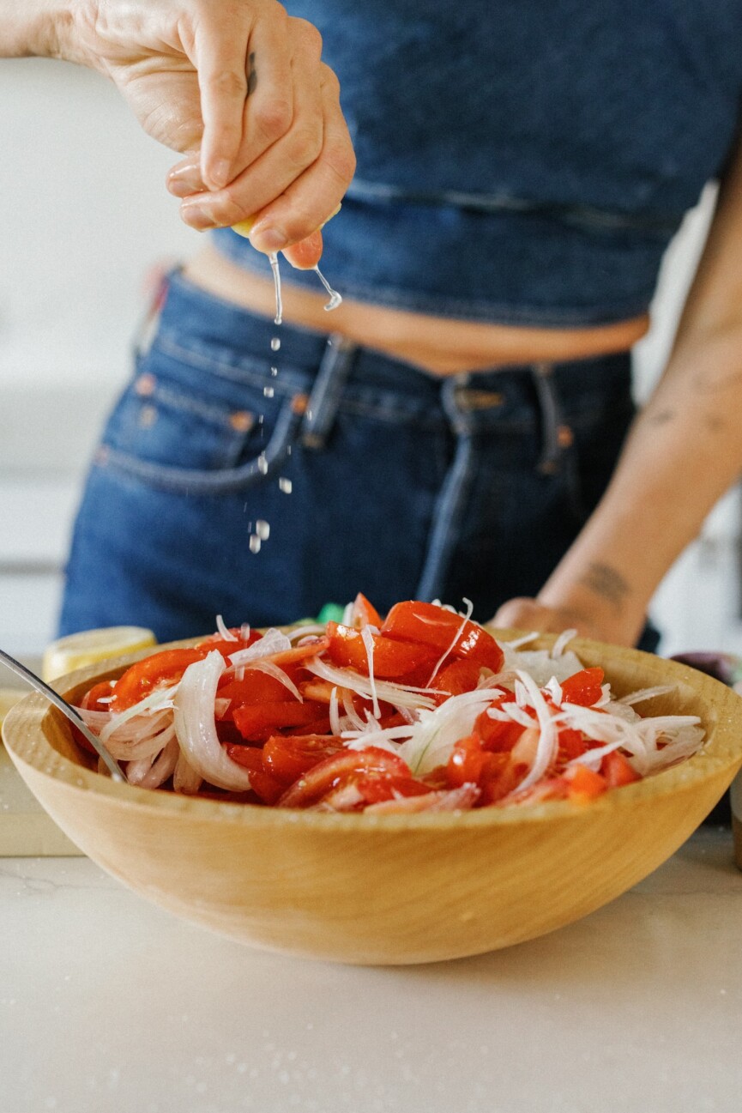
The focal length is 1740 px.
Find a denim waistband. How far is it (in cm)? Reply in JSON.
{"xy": [381, 374], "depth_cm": 100.1}
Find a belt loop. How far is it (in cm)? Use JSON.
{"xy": [327, 390], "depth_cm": 100.1}
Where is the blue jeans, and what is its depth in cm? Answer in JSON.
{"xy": [327, 478], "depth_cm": 101.7}
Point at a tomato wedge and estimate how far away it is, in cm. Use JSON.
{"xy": [341, 775], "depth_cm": 66.8}
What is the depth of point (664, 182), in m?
1.029
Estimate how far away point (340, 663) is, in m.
0.739
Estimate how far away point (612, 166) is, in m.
1.007
